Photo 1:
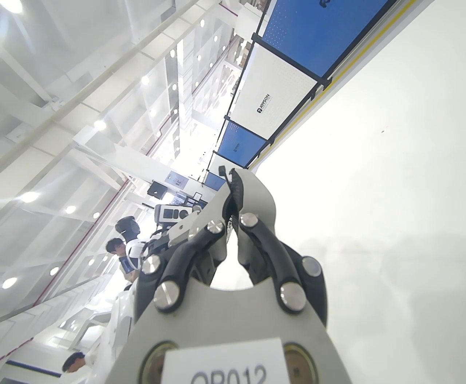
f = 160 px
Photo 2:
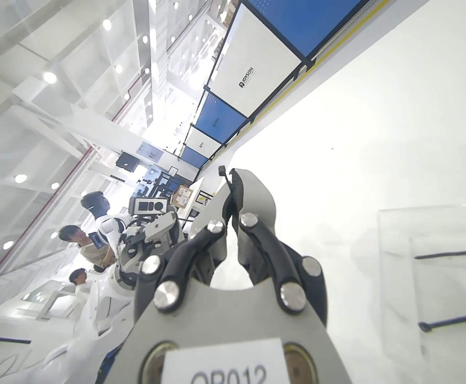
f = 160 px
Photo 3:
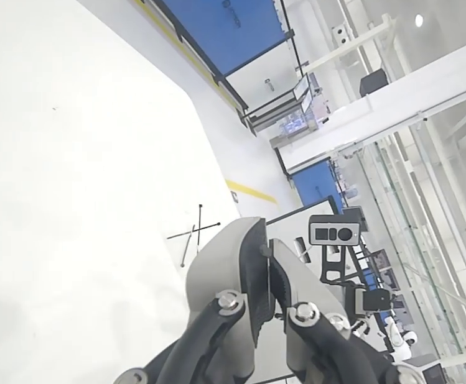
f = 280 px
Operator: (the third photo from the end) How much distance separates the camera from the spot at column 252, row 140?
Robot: 3.08m
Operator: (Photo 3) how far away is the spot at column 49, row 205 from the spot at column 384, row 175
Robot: 4.49m
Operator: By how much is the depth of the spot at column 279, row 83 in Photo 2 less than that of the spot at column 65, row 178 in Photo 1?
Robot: 1.25m
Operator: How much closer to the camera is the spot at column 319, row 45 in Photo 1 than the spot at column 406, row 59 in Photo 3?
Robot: 2.20m
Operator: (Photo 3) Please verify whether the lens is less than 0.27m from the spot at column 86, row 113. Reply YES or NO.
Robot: NO
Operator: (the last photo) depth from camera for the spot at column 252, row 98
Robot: 2.86m
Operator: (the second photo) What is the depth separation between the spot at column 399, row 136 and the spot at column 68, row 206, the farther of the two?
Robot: 4.02m
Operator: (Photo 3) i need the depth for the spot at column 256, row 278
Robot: 0.11m
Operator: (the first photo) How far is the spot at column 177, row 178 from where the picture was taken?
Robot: 4.15m
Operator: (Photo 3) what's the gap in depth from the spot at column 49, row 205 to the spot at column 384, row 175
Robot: 3.74m
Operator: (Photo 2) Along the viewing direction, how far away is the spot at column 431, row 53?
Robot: 0.19m
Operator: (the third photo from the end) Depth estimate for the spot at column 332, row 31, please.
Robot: 1.43m
